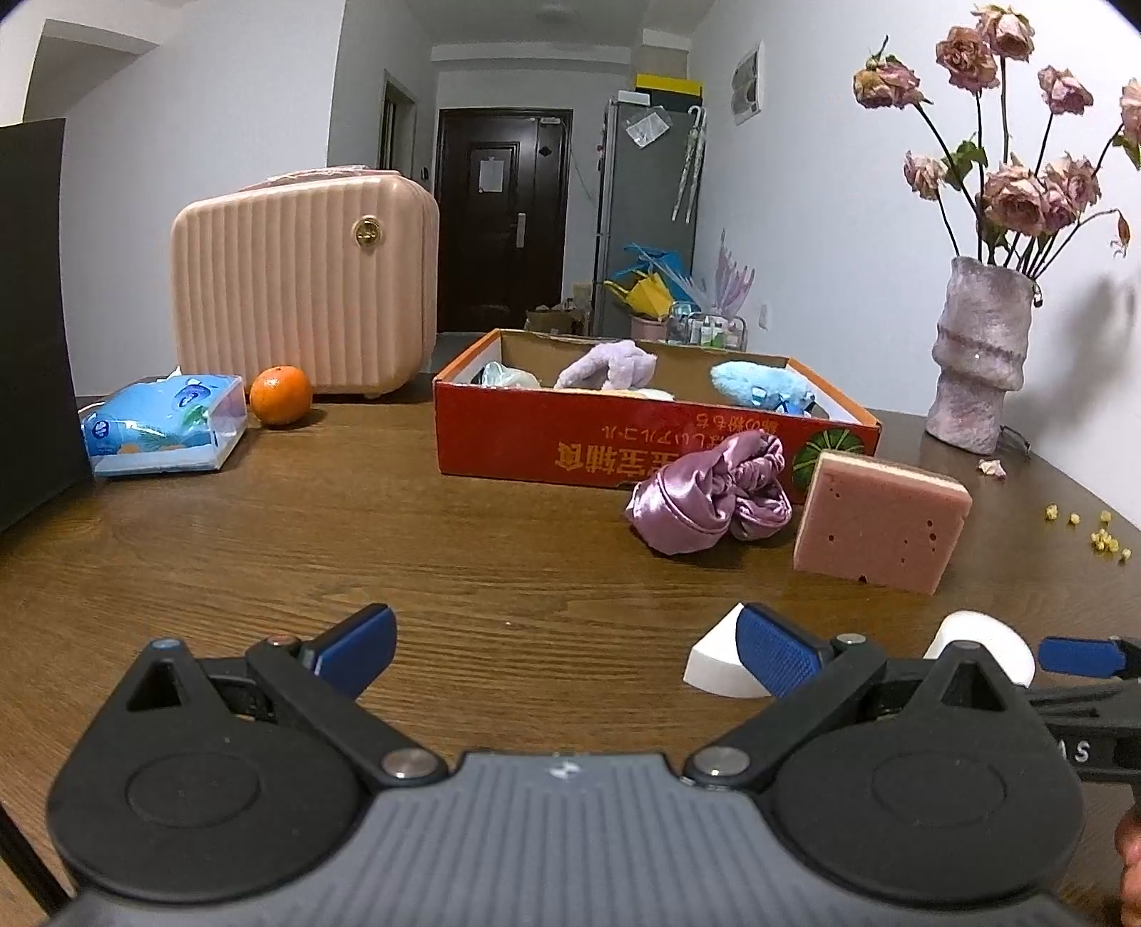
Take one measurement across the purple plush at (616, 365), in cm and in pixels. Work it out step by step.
True size ~ 7.6 cm
Opposite edges: (570, 365), (655, 365)
Size in the image = 655 - 570 = 85 px
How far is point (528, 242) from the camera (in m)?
4.453
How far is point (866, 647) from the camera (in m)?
0.089
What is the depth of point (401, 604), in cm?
25.3
